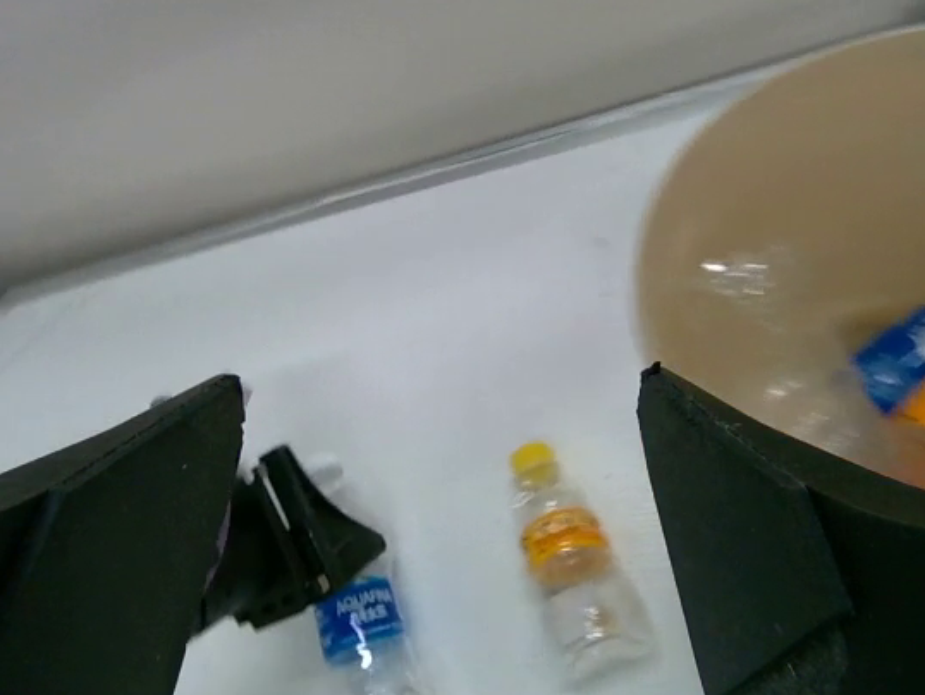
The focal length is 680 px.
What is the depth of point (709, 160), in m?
0.33
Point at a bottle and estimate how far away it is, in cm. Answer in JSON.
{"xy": [595, 620], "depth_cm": 44.8}
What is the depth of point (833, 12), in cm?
60.6
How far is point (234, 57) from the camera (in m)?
0.64
